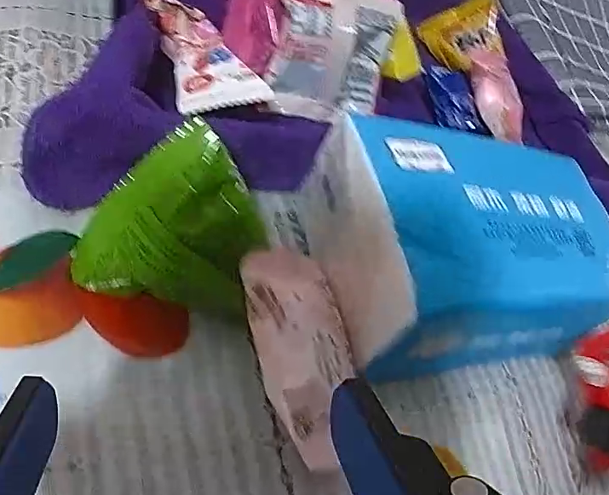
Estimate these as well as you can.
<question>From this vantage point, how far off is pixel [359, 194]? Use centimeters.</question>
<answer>18.7 centimeters</answer>
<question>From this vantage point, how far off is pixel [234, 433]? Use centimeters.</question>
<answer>16.9 centimeters</answer>
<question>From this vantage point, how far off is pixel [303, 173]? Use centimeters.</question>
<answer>22.6 centimeters</answer>
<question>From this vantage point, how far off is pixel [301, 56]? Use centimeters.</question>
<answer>24.4 centimeters</answer>
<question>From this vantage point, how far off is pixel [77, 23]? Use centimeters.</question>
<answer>25.1 centimeters</answer>
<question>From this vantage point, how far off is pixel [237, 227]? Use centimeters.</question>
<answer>16.3 centimeters</answer>
